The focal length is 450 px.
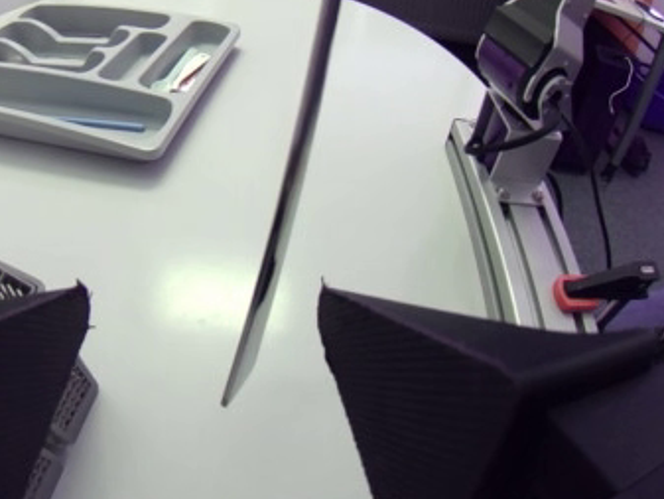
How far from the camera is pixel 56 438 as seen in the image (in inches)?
8.17

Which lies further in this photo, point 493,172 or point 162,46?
point 162,46

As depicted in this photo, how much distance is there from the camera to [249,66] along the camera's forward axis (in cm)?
53.1

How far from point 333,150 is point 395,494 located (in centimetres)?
39.4

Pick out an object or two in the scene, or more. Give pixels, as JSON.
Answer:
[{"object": "grey drawer organizer", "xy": [81, 68]}]

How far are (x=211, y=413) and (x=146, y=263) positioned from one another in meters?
0.133

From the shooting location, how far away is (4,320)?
5.8 cm

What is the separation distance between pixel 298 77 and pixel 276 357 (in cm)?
36.4

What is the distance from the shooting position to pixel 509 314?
1.025ft

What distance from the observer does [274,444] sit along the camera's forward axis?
10.32 inches

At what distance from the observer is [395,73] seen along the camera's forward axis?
22.12 inches

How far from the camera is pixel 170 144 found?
1.367 feet

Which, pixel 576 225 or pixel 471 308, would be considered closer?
pixel 471 308

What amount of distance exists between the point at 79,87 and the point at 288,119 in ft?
0.778

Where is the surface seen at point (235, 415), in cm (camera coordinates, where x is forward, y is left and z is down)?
(26.9, 5.6, 10.7)

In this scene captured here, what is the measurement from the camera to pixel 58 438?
20.9 centimetres

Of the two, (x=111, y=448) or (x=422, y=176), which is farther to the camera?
(x=422, y=176)

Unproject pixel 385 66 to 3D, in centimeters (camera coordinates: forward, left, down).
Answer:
(57.2, -8.2, -24.3)
